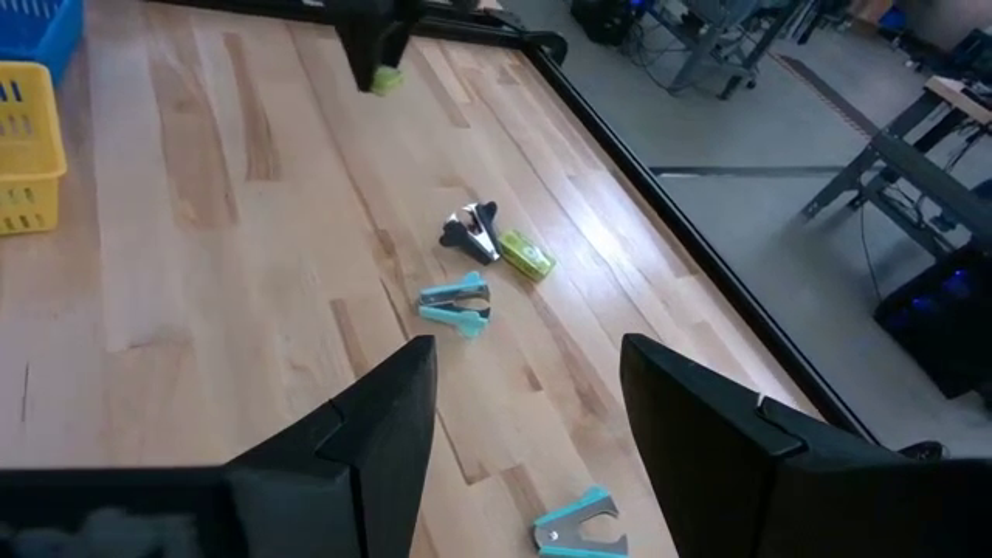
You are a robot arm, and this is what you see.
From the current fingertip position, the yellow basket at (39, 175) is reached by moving 10.8 inches left, 0.3 inches up and 7.7 inches forward.
